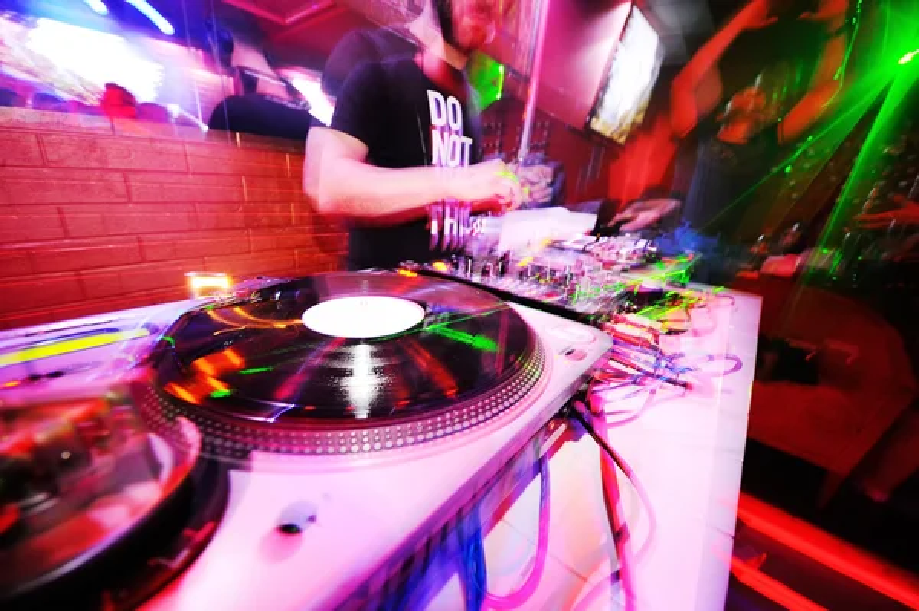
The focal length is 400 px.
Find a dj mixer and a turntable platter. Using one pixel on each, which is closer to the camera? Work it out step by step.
Dj mixer: pixel (575, 276), depth ≈ 55.9 cm
Turntable platter: pixel (348, 362), depth ≈ 32.8 cm
Depths: 32.8 < 55.9
Answer: turntable platter
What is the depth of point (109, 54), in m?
0.54
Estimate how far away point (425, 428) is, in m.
0.29
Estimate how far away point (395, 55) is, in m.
0.70
